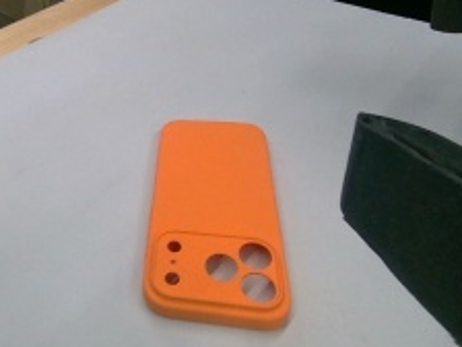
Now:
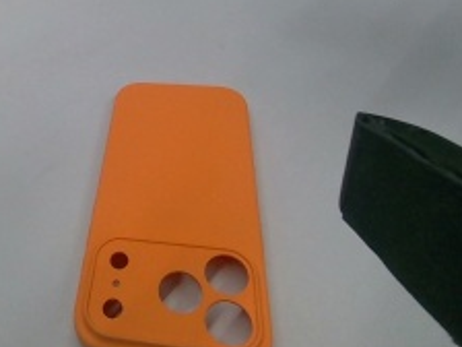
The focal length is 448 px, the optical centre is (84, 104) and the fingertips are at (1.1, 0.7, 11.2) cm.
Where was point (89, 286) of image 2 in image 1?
[153, 263]
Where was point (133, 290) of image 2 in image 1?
[186, 266]
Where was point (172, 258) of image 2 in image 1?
[214, 244]
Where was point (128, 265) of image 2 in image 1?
[181, 249]
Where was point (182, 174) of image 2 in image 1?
[218, 186]
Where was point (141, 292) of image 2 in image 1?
[192, 267]
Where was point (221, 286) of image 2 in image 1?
[253, 264]
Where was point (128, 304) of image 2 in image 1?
[184, 276]
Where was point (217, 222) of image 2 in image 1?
[247, 219]
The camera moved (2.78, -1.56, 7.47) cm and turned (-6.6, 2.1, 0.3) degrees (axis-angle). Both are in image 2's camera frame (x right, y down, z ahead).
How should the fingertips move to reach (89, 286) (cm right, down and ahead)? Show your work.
In image 1: (153, 263)
Lens distortion: small
With the camera's turn undone = (153, 263) rotated by (6.6, -2.1, -0.3) degrees = (135, 206)
Disparity in y = 206 - 286 = -80 px
Pixels from centre = 206 - 104 = 102 px
Depth = (focal length * move down - pixels from centre * move ahead) / disparity = (448 * (-1.56) - 102 * 7.47) / (-80) = (-698.88 - 761.94) / (-80) = -1460.82 / (-80) = 18.3 cm
Right of the camera = (x - centre x) * depth / focal length = (89 - 84) * 18.3 / 448 = 0.2 cm
Down from the camera = (y - centre y) * depth / focal length = (286 - 104) * 18.3 / 448 = 7.4 cm
Offset = (right, down, depth) - fingertips = (0.2, 7.4, 18.3) - (1.1, 0.7, 11.2) = (-0.9, 6.7, 7.1) cm
Would closing now pinch that exact spot? no
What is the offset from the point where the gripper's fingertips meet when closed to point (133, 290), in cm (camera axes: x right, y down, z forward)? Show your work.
In image 1: (186, 266)
Lens distortion: small
With the camera's turn undone = (186, 266) rotated by (6.6, -2.1, -0.3) degrees = (166, 208)
Disparity in y = 208 - 290 = -82 px
Pixels from centre = 208 - 104 = 104 px
Depth = (focal length * move down - pixels from centre * move ahead) / disparity = (448 * (-1.56) - 104 * 7.47) / (-82) = (-698.88 - 776.88) / (-82) = -1475.76 / (-82) = 18.0 cm
Right of the camera = (x - centre x) * depth / focal length = (133 - 84) * 18.0 / 448 = 2.0 cm
Down from the camera = (y - centre y) * depth / focal length = (290 - 104) * 18.0 / 448 = 7.5 cm
Offset = (right, down, depth) - fingertips = (2.0, 7.5, 18.0) - (1.1, 0.7, 11.2) = (0.9, 6.8, 6.8) cm
Would closing now pinch that exact spot? no
